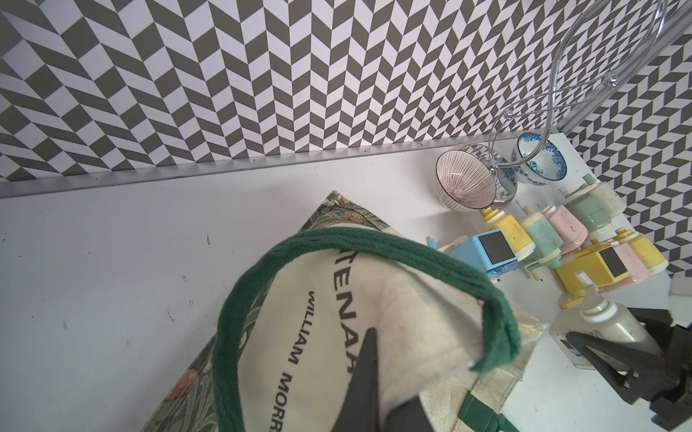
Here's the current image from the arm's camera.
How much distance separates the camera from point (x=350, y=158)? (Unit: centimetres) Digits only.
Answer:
48.0
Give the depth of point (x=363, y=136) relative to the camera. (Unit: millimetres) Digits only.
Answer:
472
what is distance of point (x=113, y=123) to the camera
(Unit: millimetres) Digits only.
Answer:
303
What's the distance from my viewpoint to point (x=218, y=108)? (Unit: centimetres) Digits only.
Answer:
33.6
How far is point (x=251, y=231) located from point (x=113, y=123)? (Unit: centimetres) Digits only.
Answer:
20.5
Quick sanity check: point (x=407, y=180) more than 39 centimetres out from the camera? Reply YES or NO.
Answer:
YES
